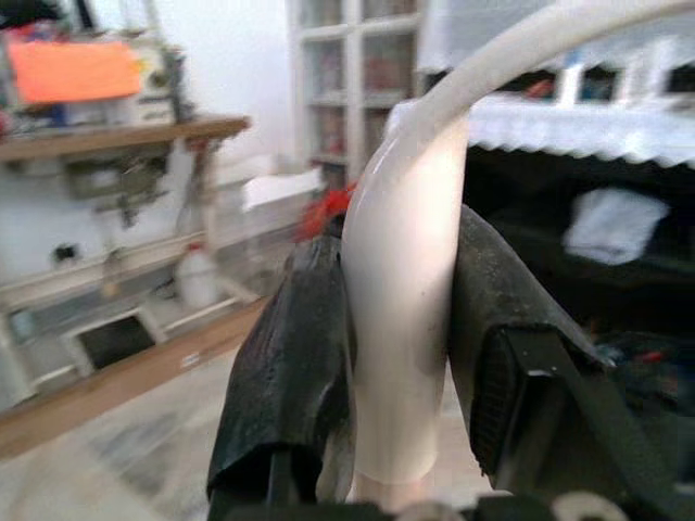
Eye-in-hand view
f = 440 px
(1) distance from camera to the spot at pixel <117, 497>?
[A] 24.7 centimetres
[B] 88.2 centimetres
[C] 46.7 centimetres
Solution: B
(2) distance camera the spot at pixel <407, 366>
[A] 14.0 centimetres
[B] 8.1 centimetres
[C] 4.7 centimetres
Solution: B
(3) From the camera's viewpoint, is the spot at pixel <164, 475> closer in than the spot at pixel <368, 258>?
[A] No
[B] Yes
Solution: A
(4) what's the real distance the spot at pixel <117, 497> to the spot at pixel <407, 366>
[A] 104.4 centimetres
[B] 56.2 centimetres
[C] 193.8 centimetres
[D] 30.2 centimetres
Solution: A
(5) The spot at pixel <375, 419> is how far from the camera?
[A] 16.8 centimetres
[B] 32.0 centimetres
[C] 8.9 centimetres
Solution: C
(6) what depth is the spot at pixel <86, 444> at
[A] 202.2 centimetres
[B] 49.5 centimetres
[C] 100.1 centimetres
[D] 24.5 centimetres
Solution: C
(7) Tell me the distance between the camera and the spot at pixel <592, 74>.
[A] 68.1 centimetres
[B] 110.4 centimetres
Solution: B
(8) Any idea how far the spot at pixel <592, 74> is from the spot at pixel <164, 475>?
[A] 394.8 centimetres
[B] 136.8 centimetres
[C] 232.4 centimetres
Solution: B
